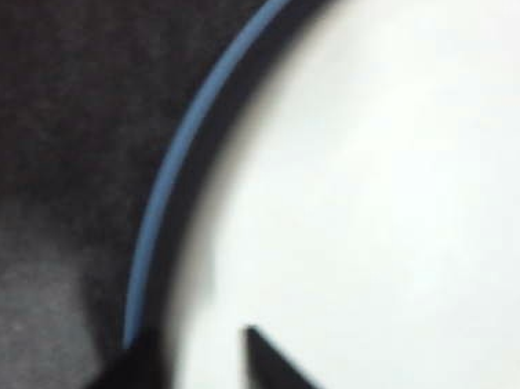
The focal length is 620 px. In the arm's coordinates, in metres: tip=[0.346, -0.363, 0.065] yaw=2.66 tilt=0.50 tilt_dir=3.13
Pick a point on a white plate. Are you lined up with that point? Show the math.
White plate: at (414, 224)
Going straight down, the gripper lands at: (181, 324)
Gap right in the image ≈ 0.067 m
Gap up in the image ≈ 0.016 m
Image right, in the arm's axes = (cos(yaw), sin(yaw)) = (cos(2.66), sin(2.66)) = (-0.886, 0.463)
Image up, in the arm's axes = (-sin(yaw), cos(yaw)) = (-0.463, -0.886)
Move = gap right × image right + gap up × image up = 0.067 × (-0.886, 0.463) + 0.016 × (-0.463, -0.886) = (-0.067, 0.017) m
New position = tip + move = (0.346, -0.363) + (-0.067, 0.017) = (0.279, -0.346) m
Length of the move = √((-0.067)² + 0.017²) = 0.069 m
Lined up (within 0.02 m)? 0.069 ≥ 0.02, so no
